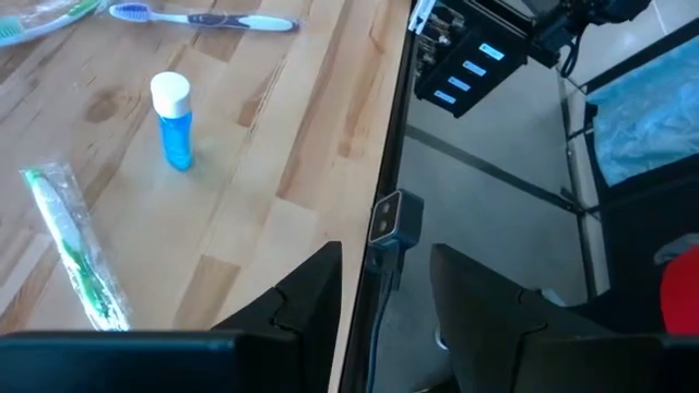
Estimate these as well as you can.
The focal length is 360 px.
Prompt: Tell me which way, left or right, the TCP should go for the small blue bottle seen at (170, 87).
Response: left

Prompt: Camera view: the plastic-wrapped toothbrush seen at (49, 179) left or right of the gripper?
Response: left

Prompt: For alignment with the small blue bottle, how much vertical motion in the tool frame does the gripper need? Answer in inches.
Response: 1.8 up

